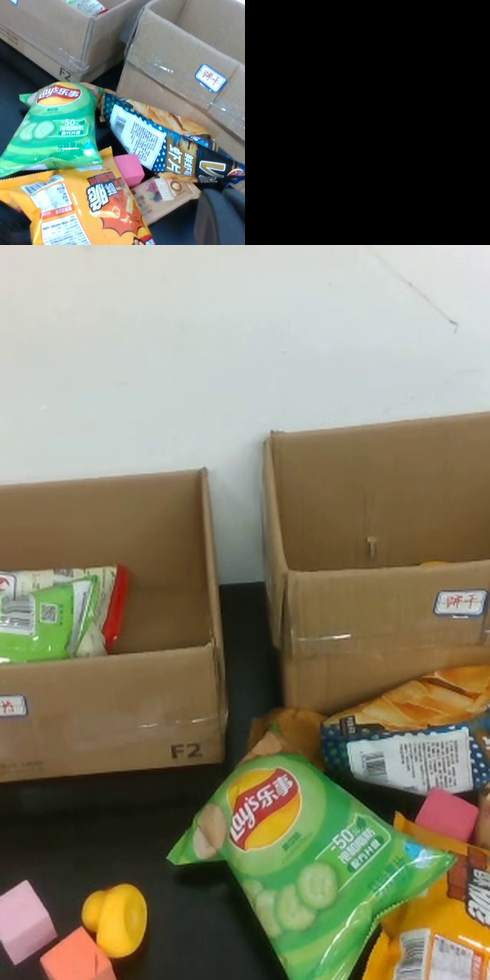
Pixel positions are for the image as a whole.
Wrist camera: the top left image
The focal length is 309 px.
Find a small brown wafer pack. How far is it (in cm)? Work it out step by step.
Position in the image: (162, 194)
Opposite edges: (156, 176), (174, 209)
Span in the image = sqrt((174 - 156)^2 + (209 - 176)^2) = 38 px
Actual span: about 5.3 cm
Depth = focal length * actual span / span in the image = 309 * 5.3 / 38 = 43.1 cm
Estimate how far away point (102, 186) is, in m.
0.376
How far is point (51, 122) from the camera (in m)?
0.409
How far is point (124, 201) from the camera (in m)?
0.374
